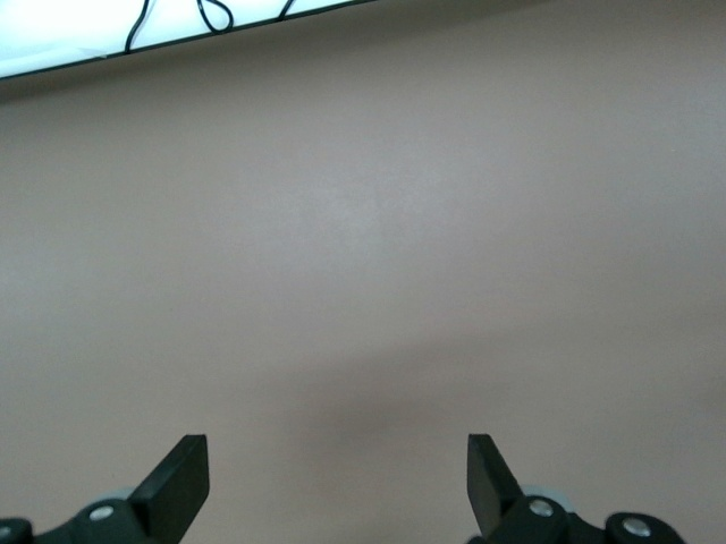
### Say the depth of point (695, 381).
The depth is 23.7 inches.

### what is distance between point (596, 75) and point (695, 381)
Roughly 17.4 inches.

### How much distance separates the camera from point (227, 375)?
I'd say 24.5 inches.

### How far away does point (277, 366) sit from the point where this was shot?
Close to 24.4 inches.

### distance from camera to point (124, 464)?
Looks like 24.9 inches.

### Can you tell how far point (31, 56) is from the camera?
Close to 23.7 inches.

